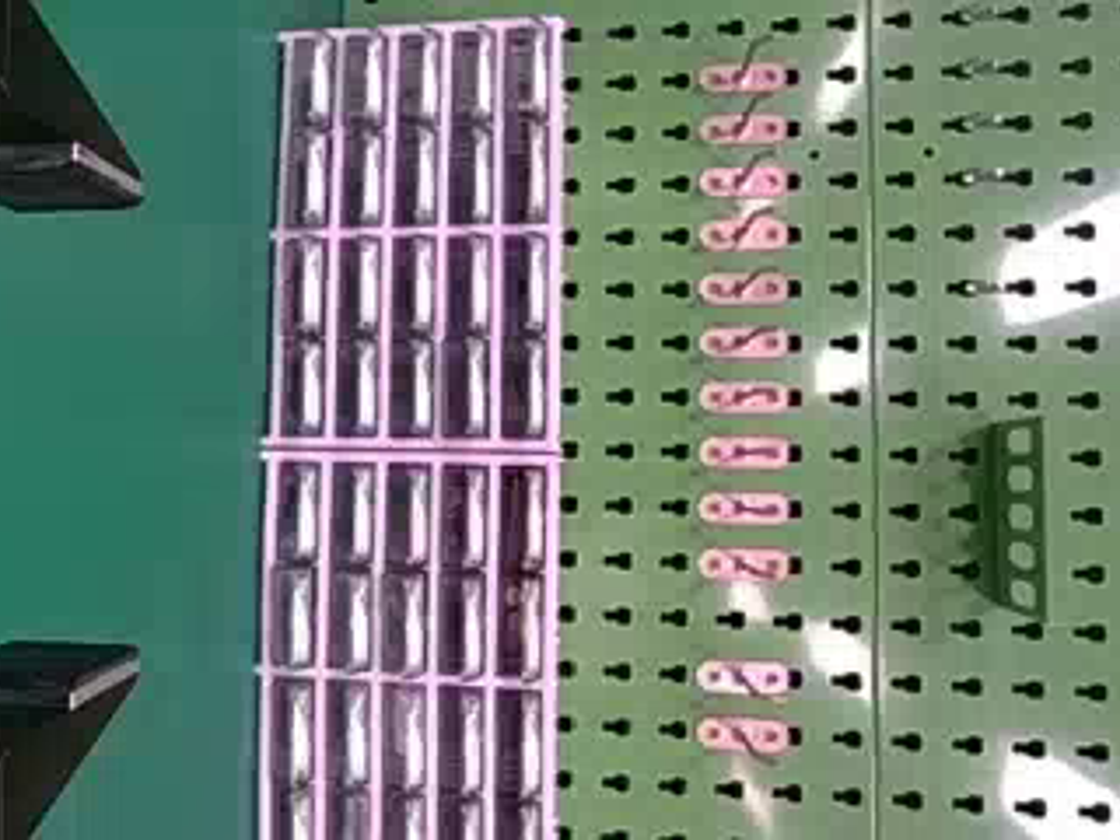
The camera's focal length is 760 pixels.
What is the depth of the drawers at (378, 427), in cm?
57.4
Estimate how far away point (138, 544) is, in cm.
41.1
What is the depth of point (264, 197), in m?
0.567
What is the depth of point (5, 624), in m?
0.314
